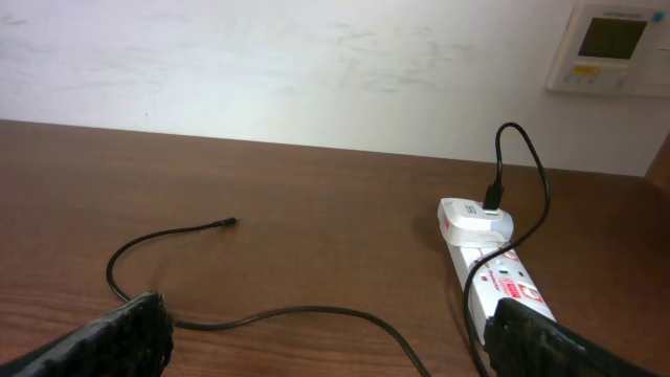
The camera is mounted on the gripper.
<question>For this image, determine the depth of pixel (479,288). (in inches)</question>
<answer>The camera is 12.0 inches from pixel (479,288).</answer>
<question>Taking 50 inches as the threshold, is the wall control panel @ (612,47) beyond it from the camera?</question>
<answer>Nope.</answer>
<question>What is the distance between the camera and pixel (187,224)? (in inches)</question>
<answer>Estimated at 15.7 inches.</answer>
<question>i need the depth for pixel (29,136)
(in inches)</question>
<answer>About 22.8 inches from the camera.</answer>
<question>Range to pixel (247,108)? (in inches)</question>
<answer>It's about 23.3 inches away.</answer>
